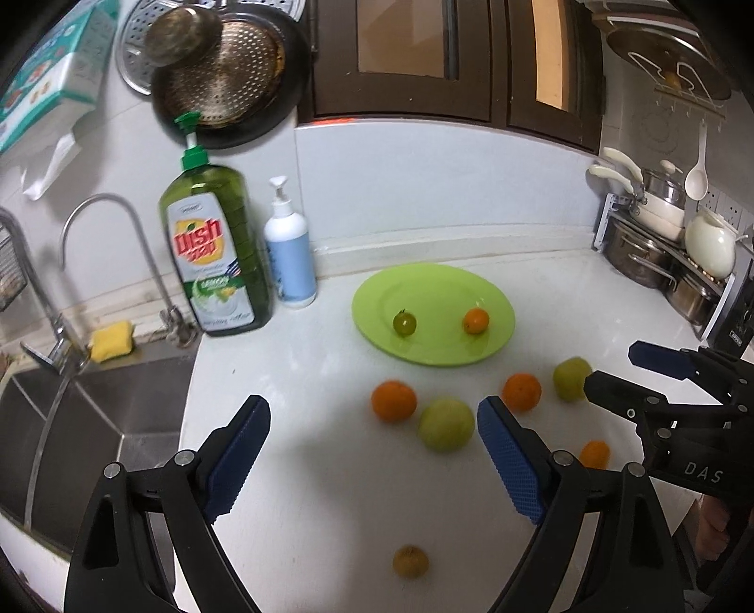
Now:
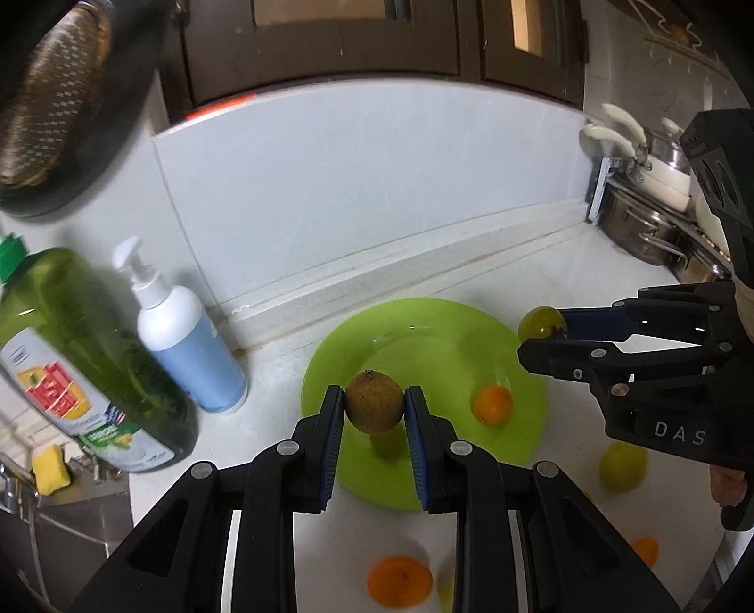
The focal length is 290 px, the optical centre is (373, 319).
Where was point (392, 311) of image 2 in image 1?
[420, 269]
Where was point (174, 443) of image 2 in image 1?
[257, 311]
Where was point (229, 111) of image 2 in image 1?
[342, 126]
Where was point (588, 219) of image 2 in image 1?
[594, 247]
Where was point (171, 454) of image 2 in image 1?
[252, 318]
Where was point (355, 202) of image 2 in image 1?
[407, 196]
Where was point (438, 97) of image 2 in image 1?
[468, 137]
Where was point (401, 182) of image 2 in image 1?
[438, 189]
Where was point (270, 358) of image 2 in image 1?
[332, 285]
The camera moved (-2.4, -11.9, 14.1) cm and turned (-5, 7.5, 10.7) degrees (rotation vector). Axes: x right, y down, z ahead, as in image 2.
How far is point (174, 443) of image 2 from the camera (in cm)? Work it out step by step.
Match in image 1: (257, 311)
Lens distortion: too large to triangulate
Depth by eye ≈ 19.8 cm
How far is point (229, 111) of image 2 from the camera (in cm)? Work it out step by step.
Match in image 1: (342, 126)
Lens distortion: too large to triangulate
Depth by eye ≈ 16.8 cm
